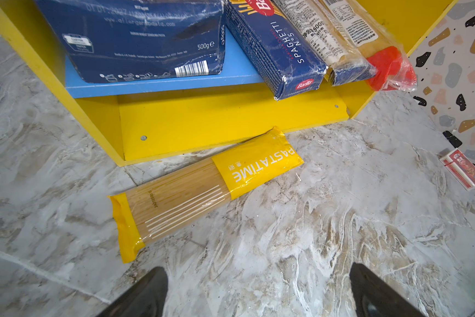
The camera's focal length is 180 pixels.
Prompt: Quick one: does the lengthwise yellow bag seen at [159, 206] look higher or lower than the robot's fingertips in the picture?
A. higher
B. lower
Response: A

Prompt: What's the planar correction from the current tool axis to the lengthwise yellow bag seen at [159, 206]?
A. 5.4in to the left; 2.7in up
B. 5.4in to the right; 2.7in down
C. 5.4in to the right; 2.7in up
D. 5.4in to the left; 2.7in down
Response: D

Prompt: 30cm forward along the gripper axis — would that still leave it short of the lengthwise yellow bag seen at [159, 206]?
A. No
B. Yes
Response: A

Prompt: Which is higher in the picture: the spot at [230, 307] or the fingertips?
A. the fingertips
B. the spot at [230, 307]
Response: A

